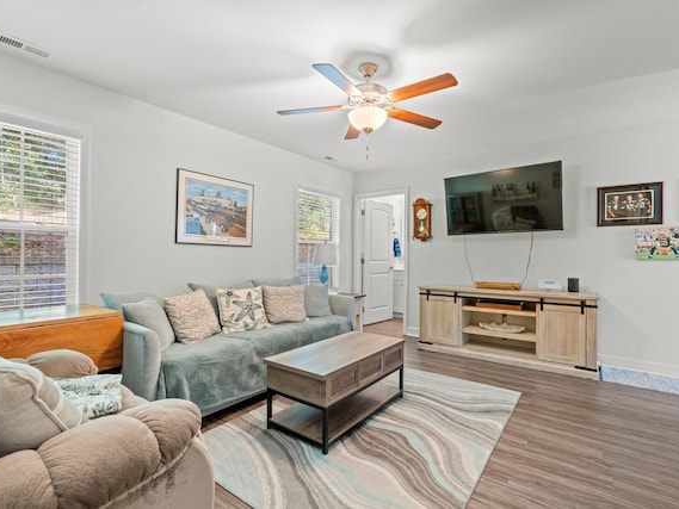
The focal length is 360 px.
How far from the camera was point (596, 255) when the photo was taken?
369 cm

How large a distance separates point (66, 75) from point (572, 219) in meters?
4.82

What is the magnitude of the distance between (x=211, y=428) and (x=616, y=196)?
4.25m

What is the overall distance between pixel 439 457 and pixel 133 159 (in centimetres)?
324

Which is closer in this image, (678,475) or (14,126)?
(678,475)

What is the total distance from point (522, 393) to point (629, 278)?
5.82ft

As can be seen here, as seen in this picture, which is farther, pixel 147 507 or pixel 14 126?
pixel 14 126

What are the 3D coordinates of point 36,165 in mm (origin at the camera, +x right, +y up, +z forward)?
(-2161, 639, 2588)

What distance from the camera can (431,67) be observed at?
7.99 feet

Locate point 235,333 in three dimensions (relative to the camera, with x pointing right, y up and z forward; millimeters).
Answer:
(-872, -665, 3019)

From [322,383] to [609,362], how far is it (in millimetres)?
3274

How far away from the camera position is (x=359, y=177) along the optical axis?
5.60m

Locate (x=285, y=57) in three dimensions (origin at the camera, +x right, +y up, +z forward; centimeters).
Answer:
(-35, 131, 236)

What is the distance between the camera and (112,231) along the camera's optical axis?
2.95m

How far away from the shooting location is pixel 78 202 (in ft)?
9.11

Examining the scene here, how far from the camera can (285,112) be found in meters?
2.50

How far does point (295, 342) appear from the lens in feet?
10.4

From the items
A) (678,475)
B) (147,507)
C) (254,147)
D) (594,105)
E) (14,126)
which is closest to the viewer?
(147,507)

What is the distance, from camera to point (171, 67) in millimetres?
2540

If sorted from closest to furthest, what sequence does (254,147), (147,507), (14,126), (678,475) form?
(147,507)
(678,475)
(14,126)
(254,147)

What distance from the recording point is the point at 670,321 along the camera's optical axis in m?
3.31

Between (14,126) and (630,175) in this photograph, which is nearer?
(14,126)

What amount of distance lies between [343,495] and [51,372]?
1.48 meters
